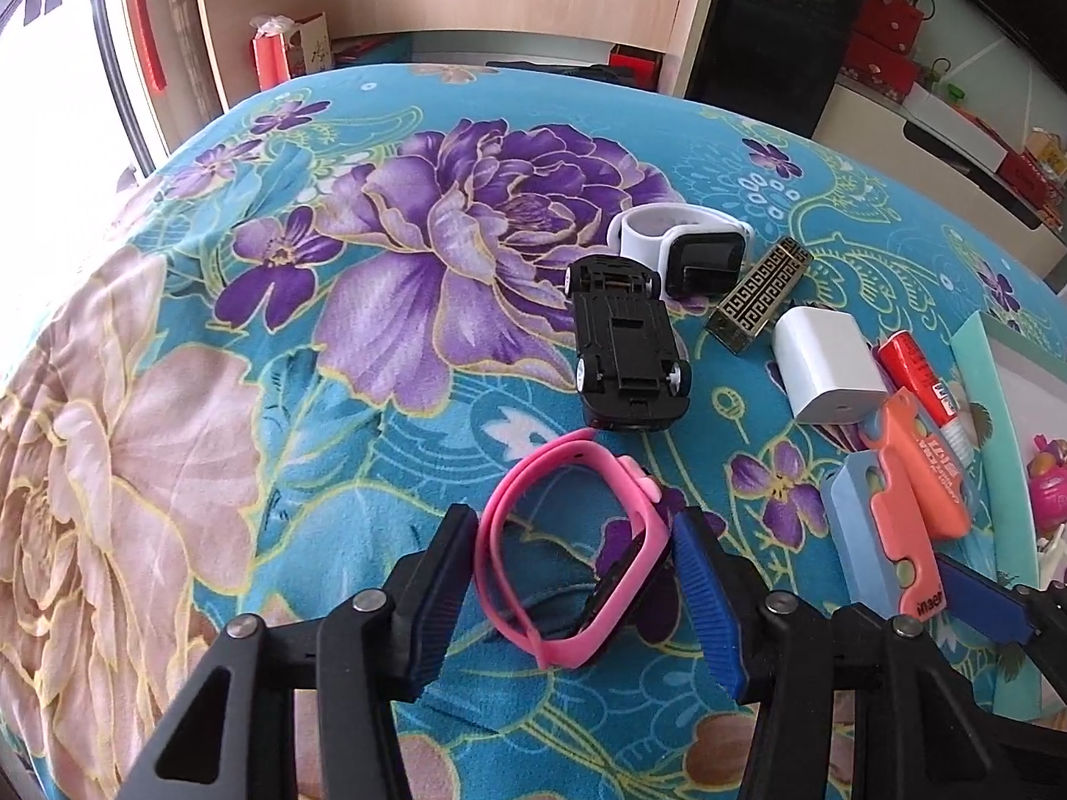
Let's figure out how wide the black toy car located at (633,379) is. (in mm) 33 millimeters
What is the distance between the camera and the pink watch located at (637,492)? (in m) 0.127 meters
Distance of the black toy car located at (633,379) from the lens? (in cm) 13.6 centimeters
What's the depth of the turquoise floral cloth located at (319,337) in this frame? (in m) 0.156 meters
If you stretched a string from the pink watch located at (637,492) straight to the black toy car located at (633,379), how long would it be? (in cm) 3.4 centimeters
